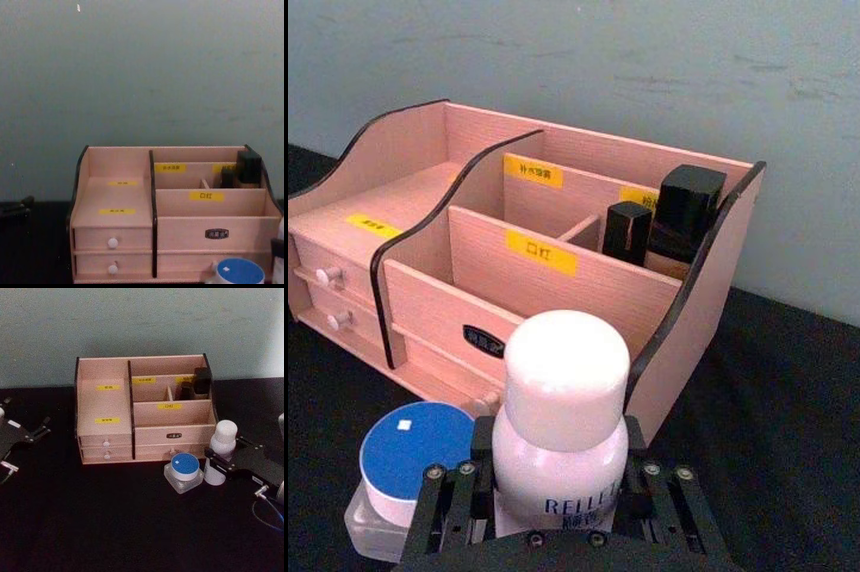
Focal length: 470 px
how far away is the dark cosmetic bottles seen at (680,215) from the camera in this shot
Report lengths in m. 0.244
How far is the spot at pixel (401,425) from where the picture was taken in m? 0.211
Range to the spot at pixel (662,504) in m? 0.128
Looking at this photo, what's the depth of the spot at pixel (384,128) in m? 0.362
